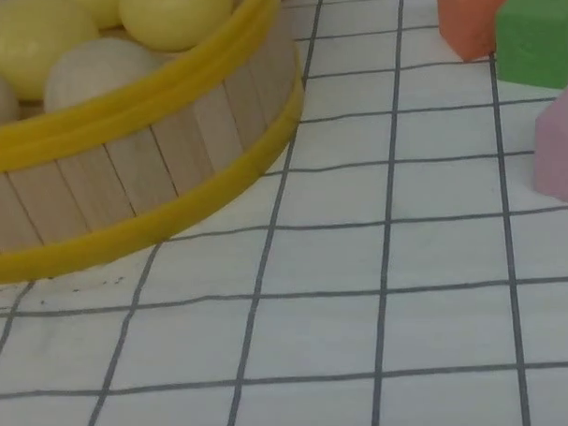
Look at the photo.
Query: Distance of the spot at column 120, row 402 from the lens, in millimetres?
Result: 304 mm
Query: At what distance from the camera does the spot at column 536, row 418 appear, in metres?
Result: 0.254 m
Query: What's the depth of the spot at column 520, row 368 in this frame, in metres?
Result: 0.271 m
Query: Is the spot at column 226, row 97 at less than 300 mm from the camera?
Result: no
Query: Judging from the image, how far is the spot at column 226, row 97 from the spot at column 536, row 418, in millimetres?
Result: 184 mm
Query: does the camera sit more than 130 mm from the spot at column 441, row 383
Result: yes
